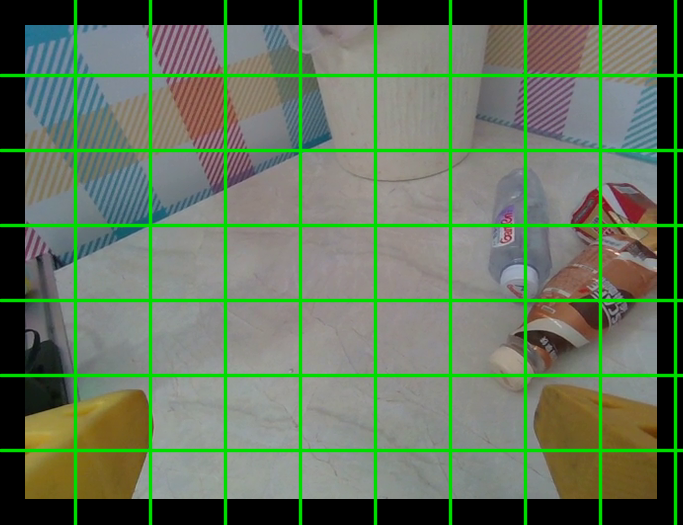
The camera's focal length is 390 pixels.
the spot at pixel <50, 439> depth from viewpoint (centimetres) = 6.8
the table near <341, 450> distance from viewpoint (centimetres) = 29.6
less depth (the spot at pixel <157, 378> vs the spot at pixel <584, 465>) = spot at pixel <584, 465>
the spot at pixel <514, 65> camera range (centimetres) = 63.0
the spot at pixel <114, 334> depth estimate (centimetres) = 43.0
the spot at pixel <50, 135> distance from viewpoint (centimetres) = 51.9
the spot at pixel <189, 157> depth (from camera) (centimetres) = 64.4
